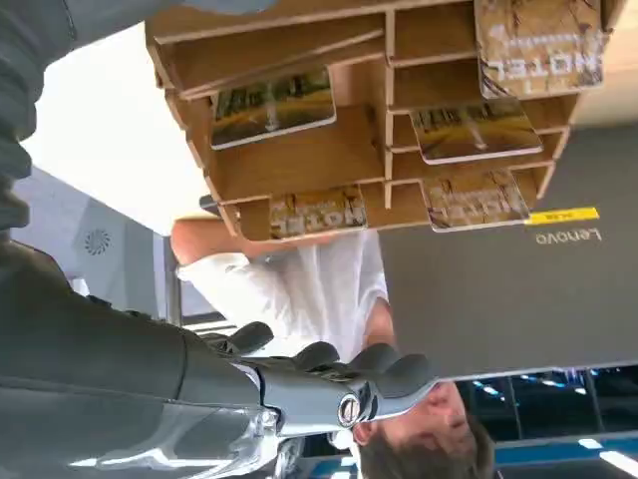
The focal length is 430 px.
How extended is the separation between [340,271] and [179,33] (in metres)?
0.554

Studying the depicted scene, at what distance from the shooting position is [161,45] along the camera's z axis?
197 millimetres

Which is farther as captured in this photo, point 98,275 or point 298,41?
point 98,275

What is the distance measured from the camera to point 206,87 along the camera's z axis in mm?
209

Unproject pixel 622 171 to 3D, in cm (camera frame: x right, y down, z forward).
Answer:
(31.4, -7.1, 44.2)

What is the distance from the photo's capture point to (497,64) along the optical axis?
7.56 inches

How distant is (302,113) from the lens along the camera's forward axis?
0.189 metres

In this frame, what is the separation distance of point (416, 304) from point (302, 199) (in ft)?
0.596

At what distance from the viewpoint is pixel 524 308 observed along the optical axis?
37.6 centimetres

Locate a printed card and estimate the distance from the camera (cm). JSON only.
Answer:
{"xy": [272, 104], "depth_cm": 19.6}

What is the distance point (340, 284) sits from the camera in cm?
70.7

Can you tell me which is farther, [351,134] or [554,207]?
[554,207]

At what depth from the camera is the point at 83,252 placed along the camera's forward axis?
1.484m

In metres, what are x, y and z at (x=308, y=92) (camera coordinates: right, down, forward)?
(-0.005, -0.066, 0.195)

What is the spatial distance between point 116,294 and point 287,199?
4.356ft

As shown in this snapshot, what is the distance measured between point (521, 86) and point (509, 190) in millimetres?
69

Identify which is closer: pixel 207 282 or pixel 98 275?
pixel 207 282

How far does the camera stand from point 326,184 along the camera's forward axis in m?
0.257
